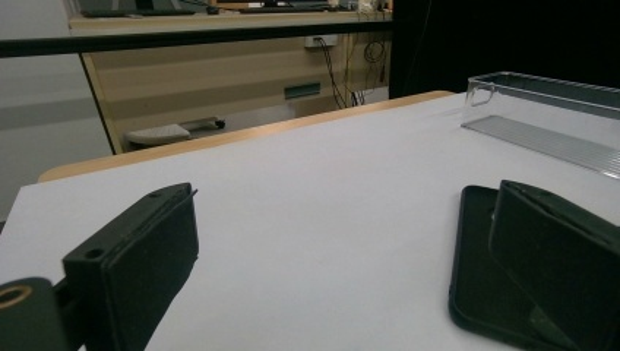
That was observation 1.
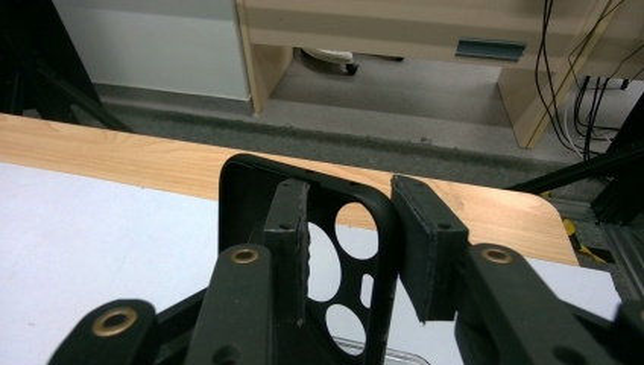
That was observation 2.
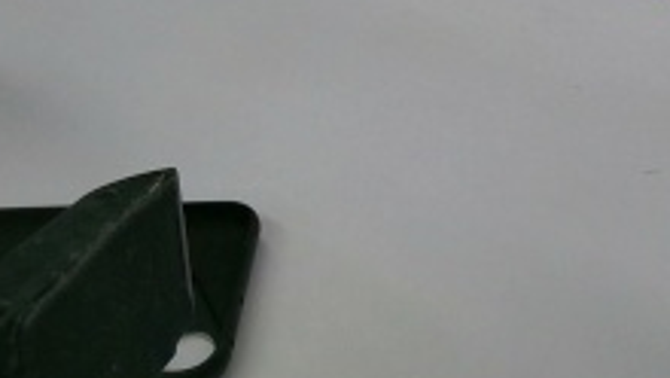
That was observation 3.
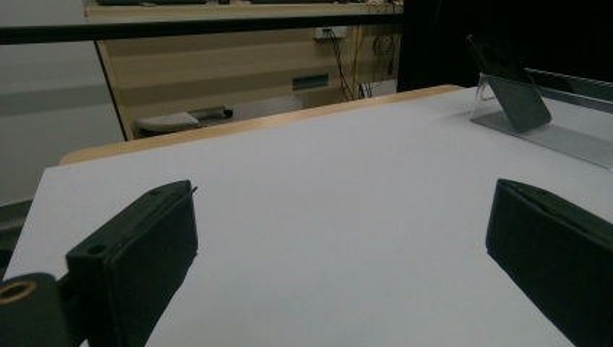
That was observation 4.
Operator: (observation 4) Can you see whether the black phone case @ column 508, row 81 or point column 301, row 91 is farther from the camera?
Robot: point column 301, row 91
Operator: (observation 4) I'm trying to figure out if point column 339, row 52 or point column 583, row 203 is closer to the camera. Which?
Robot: point column 583, row 203
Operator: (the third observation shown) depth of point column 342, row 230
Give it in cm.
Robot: around 25.5 centimeters
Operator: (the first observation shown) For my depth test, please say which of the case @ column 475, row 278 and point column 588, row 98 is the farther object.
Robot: point column 588, row 98
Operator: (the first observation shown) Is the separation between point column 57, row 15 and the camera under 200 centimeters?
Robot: yes
